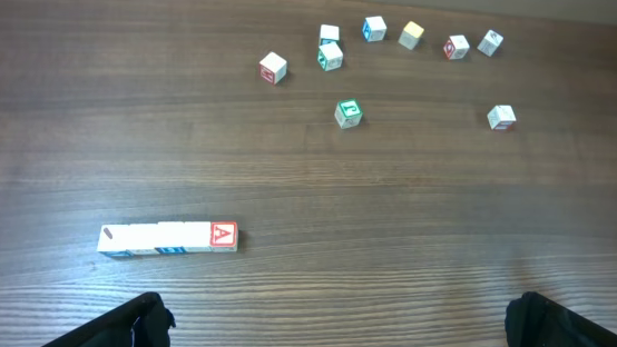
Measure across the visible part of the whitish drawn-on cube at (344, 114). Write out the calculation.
True span ≈ 4.1 cm
Opposite edges: (335, 117), (361, 110)
Span in the image = √((361 - 335)² + (117 - 110)²) = 27 px
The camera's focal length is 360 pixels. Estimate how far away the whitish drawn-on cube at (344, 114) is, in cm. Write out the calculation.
Distance from the camera = focal length × true span / span in the image = 360 × 4.1 / 27 = 54.7 cm
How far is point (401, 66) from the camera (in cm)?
63.4
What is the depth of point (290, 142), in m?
0.532
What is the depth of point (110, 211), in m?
0.447
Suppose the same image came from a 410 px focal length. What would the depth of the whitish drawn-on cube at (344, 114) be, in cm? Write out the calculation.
Distance from the camera = focal length × true span / span in the image = 410 × 4.1 / 27 = 62.3 cm
